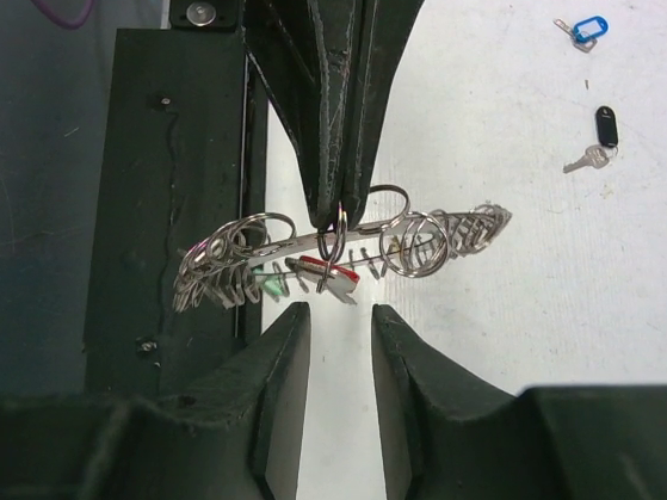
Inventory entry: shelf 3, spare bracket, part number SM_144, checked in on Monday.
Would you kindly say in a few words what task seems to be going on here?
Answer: Hanging or sorting keys
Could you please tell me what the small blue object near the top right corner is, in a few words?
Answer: A blue key tag
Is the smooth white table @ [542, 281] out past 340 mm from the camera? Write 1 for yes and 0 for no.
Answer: 1
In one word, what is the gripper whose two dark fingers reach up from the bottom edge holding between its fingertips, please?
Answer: Nothing
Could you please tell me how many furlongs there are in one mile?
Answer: Eight furlongs
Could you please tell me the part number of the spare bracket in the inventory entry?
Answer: The part number of the spare bracket is SM_144.
